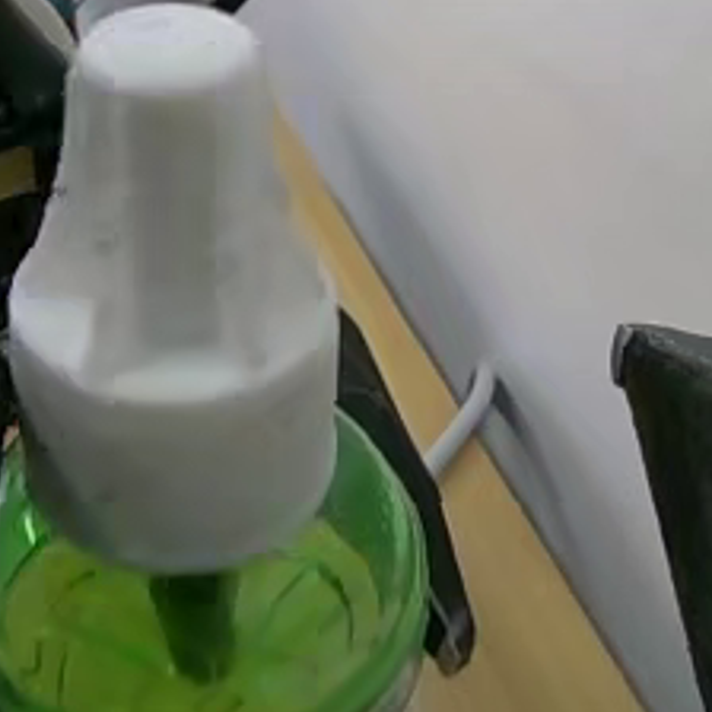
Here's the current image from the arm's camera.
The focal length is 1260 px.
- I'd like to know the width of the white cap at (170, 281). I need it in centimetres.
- 2.5 cm
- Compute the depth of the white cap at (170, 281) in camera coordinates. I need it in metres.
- 0.091 m
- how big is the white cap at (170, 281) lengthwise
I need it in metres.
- 0.045 m
